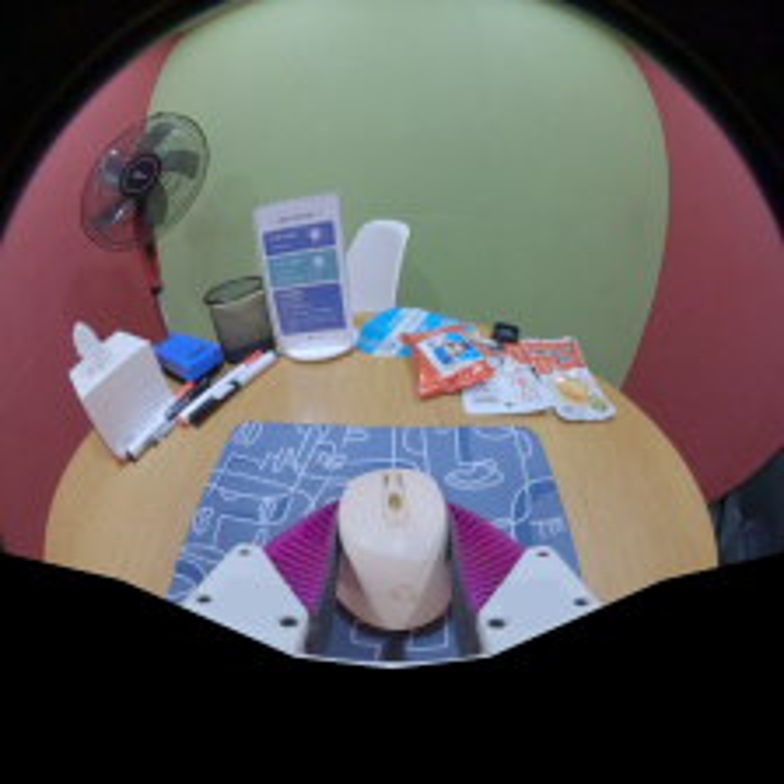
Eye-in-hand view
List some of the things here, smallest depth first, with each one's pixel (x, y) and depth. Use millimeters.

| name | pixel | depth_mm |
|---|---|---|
| blue mouse pad | [264, 477] | 237 |
| marker pen | [166, 421] | 274 |
| marker pen | [194, 414] | 283 |
| white sign stand | [299, 243] | 306 |
| blue whiteboard eraser | [190, 358] | 324 |
| orange snack packet | [446, 362] | 331 |
| black mesh pen holder | [239, 316] | 345 |
| small black object | [505, 330] | 409 |
| blue packet | [379, 337] | 421 |
| white chair | [376, 250] | 756 |

